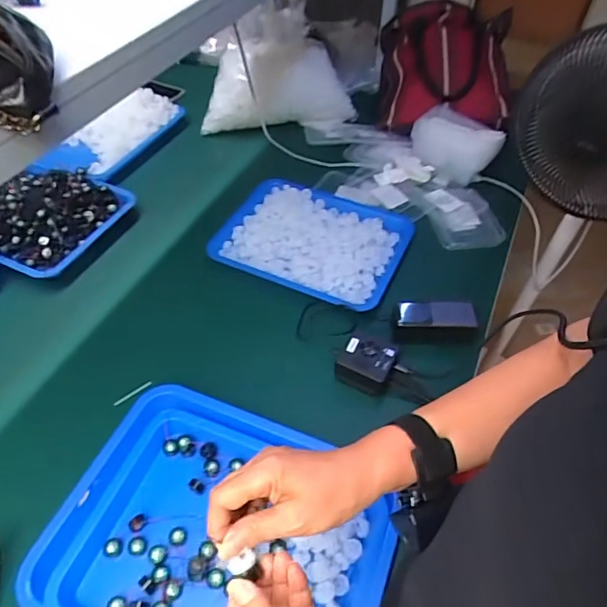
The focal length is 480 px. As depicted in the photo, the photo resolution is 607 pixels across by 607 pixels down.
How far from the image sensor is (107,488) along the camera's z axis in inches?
24.06

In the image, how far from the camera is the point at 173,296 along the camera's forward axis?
919 millimetres

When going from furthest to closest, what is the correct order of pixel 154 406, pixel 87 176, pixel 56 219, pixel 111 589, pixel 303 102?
pixel 303 102, pixel 87 176, pixel 56 219, pixel 154 406, pixel 111 589

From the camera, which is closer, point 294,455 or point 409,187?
point 294,455

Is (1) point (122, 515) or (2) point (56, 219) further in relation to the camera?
(2) point (56, 219)

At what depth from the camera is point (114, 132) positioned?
3.581 feet

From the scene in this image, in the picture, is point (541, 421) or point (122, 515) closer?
point (541, 421)

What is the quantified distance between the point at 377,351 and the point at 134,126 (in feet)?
2.567

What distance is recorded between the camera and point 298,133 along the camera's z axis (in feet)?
3.581

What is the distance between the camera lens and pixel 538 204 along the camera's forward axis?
1.002m

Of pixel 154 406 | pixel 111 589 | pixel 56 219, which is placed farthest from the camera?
pixel 56 219

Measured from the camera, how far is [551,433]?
300 mm

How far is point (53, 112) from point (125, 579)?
1.639ft

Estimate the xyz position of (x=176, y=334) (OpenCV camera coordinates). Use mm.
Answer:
(-242, 59, 917)

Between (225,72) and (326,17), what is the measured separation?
39.0cm

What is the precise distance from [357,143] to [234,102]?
0.277m

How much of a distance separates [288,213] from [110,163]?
40.1 centimetres

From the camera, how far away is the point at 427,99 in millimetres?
1189

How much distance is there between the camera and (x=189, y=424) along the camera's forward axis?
65.9cm

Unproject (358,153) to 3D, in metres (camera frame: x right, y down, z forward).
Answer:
(0.119, -0.327, 1.049)

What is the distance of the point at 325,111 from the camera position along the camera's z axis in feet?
3.628

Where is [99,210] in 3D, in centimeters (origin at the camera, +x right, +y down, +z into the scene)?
(-38.6, -17.6, 91.4)

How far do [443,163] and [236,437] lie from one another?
693 millimetres
